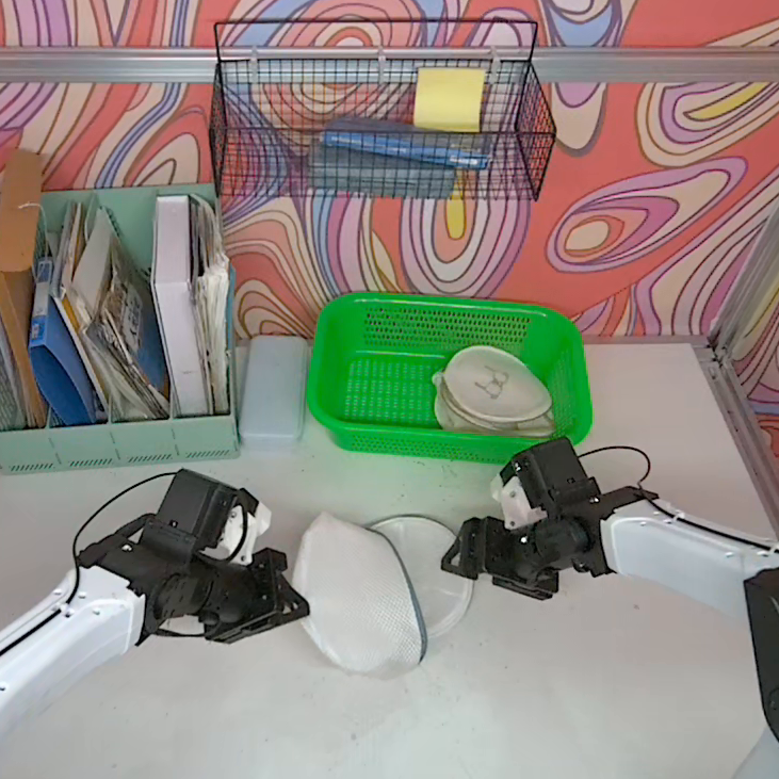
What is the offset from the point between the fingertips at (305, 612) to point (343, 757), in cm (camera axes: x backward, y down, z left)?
-0.7, 15.7, -4.1
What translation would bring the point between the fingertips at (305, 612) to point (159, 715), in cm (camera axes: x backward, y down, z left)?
-3.1, 12.2, 16.1
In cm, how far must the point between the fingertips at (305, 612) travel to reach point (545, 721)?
29.9
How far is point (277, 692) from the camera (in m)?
0.885
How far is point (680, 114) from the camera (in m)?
0.990
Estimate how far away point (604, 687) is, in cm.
89.8
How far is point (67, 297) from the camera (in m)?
0.937
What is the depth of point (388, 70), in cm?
90.1
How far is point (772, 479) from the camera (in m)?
1.111
